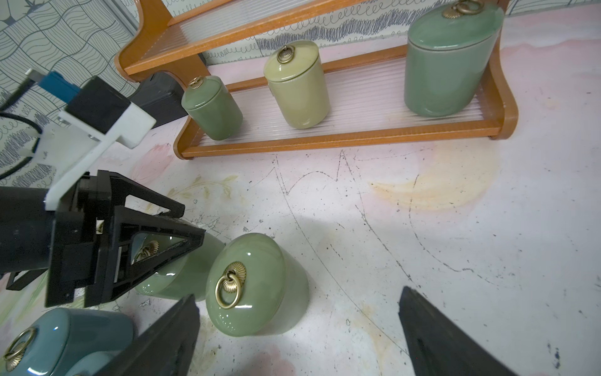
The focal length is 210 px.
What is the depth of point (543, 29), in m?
0.294
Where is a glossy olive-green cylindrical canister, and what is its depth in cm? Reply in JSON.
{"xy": [257, 285], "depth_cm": 16.0}
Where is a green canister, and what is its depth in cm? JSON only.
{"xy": [454, 34], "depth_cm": 19.7}
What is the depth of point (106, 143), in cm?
15.6
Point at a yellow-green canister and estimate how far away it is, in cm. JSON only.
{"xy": [293, 71], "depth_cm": 26.1}
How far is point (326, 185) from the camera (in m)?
0.287
